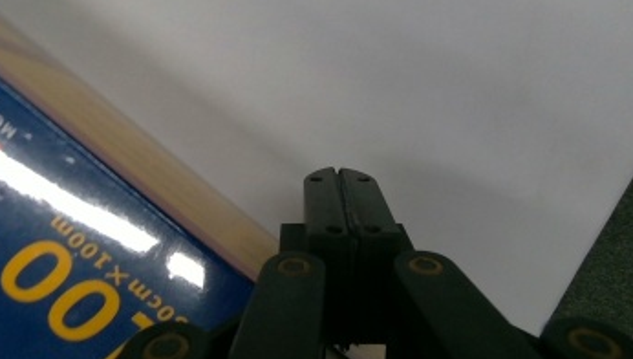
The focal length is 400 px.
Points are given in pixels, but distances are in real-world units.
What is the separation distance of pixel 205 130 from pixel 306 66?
46 millimetres

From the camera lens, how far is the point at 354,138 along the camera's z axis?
0.154 metres

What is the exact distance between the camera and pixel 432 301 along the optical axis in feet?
0.206

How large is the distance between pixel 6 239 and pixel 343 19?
13.9 centimetres

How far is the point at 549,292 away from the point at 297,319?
14.0 centimetres

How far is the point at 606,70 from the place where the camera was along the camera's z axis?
15.5 cm

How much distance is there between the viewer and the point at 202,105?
151 millimetres

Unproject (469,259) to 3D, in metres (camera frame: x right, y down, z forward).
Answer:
(0.060, 0.031, 0.158)

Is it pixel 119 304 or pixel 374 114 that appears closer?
pixel 119 304

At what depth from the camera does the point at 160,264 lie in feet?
0.419

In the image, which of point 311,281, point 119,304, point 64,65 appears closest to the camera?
point 311,281

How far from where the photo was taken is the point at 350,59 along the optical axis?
0.497ft

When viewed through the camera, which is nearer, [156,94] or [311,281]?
[311,281]

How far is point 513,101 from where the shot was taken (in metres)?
0.155

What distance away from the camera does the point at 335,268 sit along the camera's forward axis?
0.078 meters

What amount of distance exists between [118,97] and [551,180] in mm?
171

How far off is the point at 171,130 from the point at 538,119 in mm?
142

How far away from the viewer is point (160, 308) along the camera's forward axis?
0.385 feet

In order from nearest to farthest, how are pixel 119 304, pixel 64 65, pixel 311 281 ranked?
pixel 311 281 → pixel 119 304 → pixel 64 65

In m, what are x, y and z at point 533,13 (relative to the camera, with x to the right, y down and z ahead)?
(0.083, -0.063, 0.153)

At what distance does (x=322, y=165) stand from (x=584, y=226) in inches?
4.13

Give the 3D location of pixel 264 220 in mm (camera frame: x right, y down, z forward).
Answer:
(-20, 16, 155)
